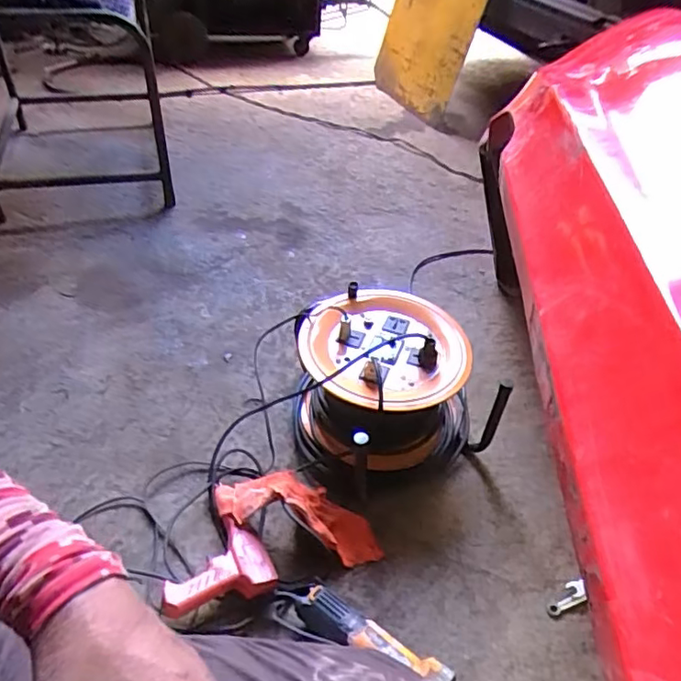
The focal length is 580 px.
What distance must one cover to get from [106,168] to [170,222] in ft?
1.467

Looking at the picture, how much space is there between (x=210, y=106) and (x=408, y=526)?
2.163 meters

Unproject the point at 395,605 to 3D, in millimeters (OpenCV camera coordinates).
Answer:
(79, 383, 837)

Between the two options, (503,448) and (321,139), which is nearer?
(503,448)

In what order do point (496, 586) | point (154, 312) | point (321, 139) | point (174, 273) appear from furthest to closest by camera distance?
1. point (321, 139)
2. point (174, 273)
3. point (154, 312)
4. point (496, 586)

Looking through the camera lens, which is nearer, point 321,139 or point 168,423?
point 168,423

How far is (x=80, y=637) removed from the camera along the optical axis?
280mm

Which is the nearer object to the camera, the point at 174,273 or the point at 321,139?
the point at 174,273

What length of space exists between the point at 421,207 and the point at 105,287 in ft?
3.099

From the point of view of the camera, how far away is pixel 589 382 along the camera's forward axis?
1.444 feet

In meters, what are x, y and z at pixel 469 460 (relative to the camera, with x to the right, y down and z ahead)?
(0.229, 0.213, 1.028)

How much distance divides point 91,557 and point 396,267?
1.283 m

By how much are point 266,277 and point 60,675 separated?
47.70 inches

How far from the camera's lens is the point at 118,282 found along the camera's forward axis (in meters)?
1.432

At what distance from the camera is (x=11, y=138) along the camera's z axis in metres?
2.020

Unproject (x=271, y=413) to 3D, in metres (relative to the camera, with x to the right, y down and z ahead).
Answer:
(-0.129, 0.136, 1.073)

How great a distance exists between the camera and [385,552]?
89.1 cm

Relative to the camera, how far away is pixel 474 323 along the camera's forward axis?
1346 millimetres

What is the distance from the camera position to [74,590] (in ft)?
0.957

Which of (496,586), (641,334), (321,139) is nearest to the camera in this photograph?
(641,334)

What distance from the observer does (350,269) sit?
4.862 feet

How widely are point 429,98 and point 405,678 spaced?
250.8 cm

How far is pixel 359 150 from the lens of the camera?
2.095 m
